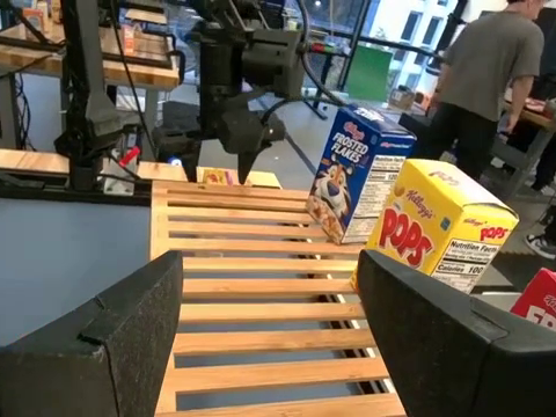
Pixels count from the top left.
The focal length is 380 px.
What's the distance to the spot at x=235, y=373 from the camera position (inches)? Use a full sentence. The spot at x=235, y=373 sits 9.2 in from the camera.
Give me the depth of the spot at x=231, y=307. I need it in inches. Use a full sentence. The camera is separated from the spot at x=231, y=307 by 11.1 in.
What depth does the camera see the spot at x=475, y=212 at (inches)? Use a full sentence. In this image, the depth of the spot at x=475, y=212 is roughly 9.0 in.
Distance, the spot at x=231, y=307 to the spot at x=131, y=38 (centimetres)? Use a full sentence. The real-world distance between the spot at x=231, y=307 and the spot at x=131, y=38 is approximately 189.6 cm.
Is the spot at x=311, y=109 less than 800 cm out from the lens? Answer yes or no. Yes
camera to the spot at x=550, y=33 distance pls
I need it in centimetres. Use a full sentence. The spot at x=550, y=33 is at a depth of 336.8 cm.
